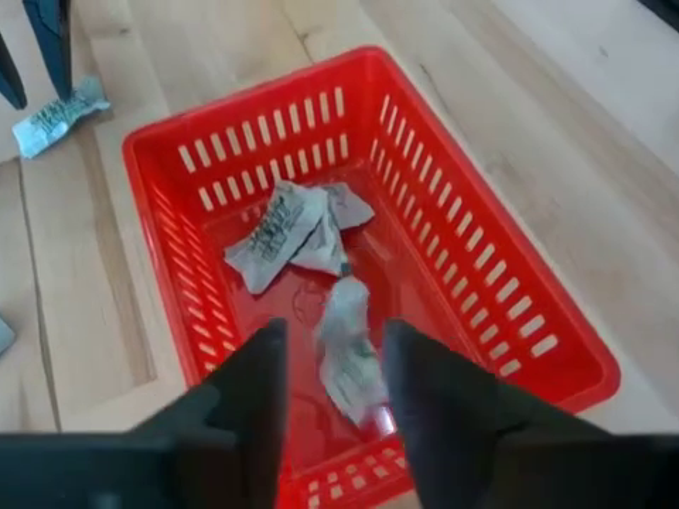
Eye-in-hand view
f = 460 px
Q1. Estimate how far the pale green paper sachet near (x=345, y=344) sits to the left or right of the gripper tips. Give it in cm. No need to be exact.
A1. 1 centimetre to the right.

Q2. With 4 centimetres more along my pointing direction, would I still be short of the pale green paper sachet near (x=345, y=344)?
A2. Yes.

